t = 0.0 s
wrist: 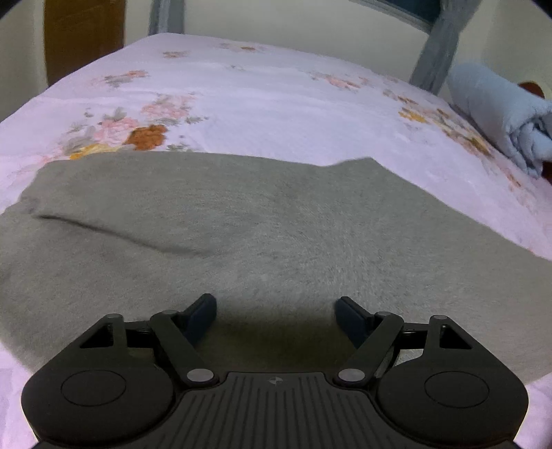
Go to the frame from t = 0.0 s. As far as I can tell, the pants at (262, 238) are 0.173 metres from the camera.
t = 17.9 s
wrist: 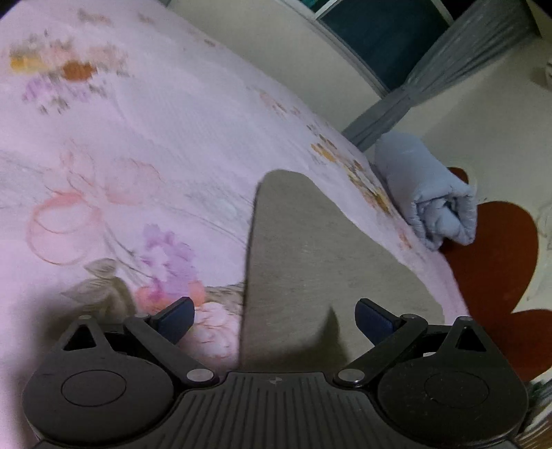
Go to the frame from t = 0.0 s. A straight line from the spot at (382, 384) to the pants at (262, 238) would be 0.130 metres long.
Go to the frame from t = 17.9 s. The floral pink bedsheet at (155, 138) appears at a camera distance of 0.222 metres.
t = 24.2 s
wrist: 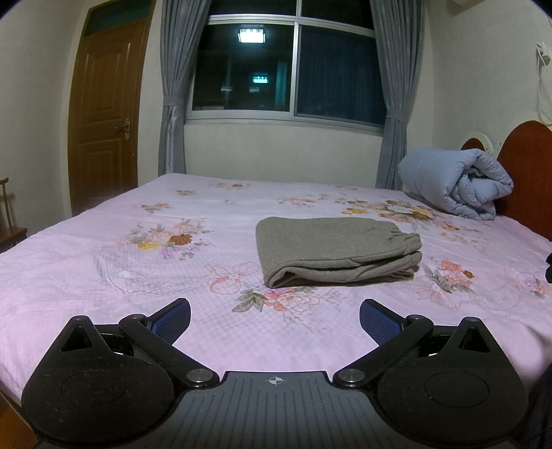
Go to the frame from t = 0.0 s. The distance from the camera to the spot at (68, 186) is 0.150 metres.
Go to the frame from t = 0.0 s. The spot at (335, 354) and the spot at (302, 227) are 0.092 metres apart.
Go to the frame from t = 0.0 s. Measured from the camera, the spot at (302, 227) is 0.187 metres away.
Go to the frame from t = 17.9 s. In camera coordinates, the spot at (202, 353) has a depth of 0.129 metres.
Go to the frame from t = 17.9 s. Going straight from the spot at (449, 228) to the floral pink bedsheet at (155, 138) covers 1.186 metres.
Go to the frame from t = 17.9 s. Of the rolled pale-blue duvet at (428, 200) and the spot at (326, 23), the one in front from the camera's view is the rolled pale-blue duvet at (428, 200).
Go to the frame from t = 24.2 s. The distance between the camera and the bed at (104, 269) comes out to 0.386 metres.
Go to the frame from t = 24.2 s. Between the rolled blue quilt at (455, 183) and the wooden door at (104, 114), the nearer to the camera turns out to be the rolled blue quilt.
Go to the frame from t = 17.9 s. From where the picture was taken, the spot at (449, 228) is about 0.983 metres away.
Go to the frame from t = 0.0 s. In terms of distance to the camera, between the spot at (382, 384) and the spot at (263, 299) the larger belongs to the spot at (263, 299).
